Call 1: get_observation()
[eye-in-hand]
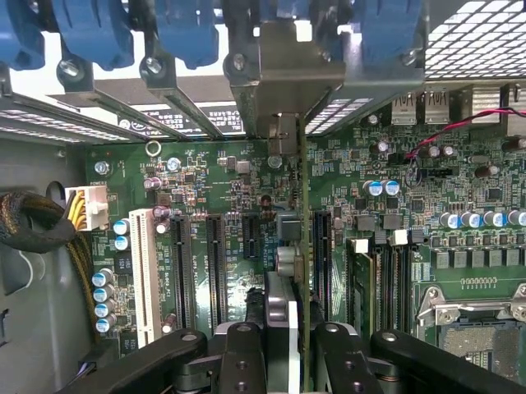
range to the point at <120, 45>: 0.068 m
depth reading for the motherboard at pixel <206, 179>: 0.187 m
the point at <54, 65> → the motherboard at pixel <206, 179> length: 0.114 m
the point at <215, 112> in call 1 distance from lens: 0.119 m
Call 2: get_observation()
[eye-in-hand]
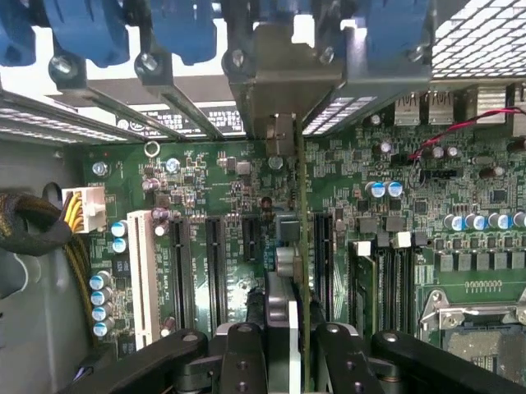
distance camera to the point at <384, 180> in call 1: 0.185 m
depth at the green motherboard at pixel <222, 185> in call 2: 0.184 m
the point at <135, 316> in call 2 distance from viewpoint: 0.176 m
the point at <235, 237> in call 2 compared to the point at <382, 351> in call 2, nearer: The point at <382, 351> in call 2
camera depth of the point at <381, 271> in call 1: 0.189 m
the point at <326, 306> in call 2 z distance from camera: 0.184 m
